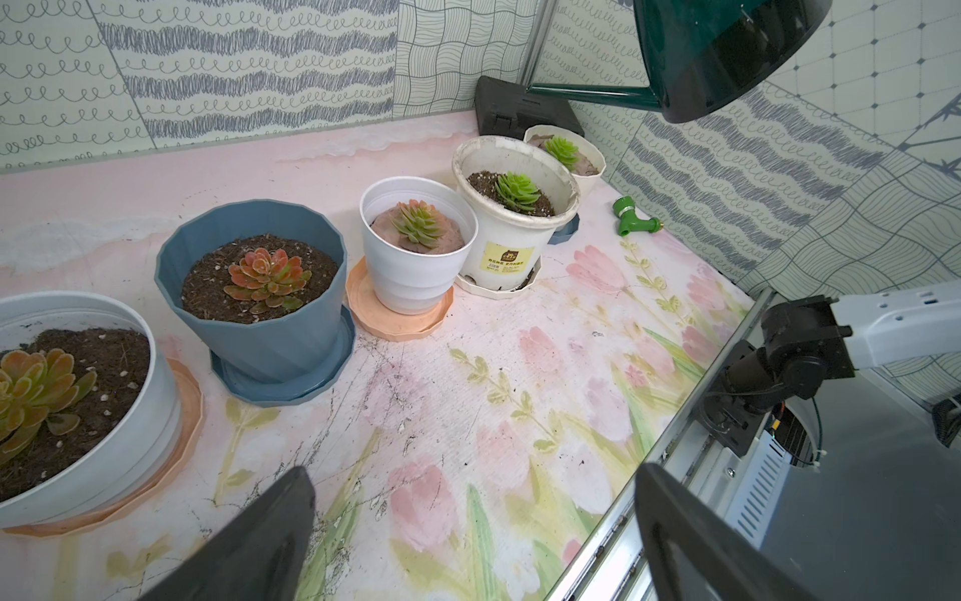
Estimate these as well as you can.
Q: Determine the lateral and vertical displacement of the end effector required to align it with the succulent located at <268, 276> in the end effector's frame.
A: left by 17.8 cm / down by 3.2 cm
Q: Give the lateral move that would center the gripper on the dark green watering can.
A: right by 24.3 cm
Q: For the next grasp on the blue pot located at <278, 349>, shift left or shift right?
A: left
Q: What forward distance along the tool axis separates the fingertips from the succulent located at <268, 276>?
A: 20.5 cm
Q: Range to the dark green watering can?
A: 34.2 cm
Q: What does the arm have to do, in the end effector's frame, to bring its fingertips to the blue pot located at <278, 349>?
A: left by 16.0 cm / down by 7.6 cm / forward by 16.5 cm
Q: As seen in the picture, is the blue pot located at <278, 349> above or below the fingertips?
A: above
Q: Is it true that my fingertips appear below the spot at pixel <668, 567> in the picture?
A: no
